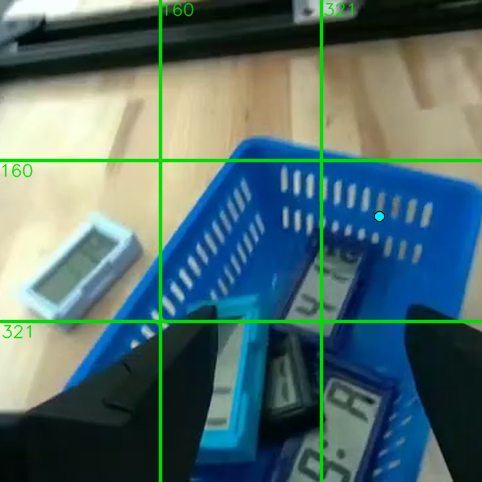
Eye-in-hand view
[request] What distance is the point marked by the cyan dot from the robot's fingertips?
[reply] Measured from the fingertips, the point marked by the cyan dot is 4.2 inches away.
